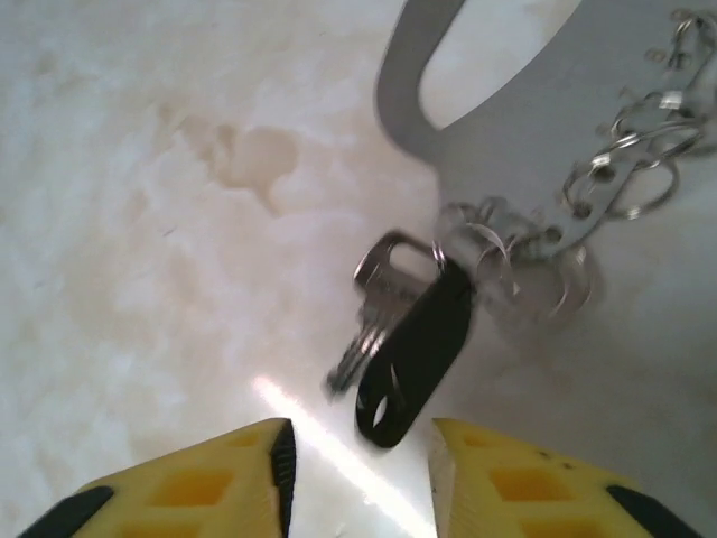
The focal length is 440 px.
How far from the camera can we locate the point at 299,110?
15.0cm

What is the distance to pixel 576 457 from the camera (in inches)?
4.14

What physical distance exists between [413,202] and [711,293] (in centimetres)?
7.5

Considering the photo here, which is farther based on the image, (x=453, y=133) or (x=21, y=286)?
(x=21, y=286)

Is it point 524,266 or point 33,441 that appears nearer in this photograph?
point 524,266

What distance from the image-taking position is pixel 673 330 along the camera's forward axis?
0.327ft

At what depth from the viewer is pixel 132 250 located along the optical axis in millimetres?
177

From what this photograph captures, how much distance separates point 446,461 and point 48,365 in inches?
7.45

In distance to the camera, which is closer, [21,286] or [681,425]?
[681,425]

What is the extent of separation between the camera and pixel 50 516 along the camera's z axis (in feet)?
0.193

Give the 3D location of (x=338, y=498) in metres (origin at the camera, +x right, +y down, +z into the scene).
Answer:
(-0.006, 0.066, 0.129)

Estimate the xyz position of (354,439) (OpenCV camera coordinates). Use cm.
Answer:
(-0.1, 4.9, 12.9)

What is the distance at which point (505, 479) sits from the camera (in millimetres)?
71

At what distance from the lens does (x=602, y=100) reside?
0.364 feet

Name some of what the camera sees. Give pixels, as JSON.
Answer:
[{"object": "keyring", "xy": [504, 147]}, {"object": "small rings", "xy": [493, 252]}]

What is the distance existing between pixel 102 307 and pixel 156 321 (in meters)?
0.032

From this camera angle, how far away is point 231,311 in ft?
0.502

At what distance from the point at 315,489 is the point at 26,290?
0.170 m
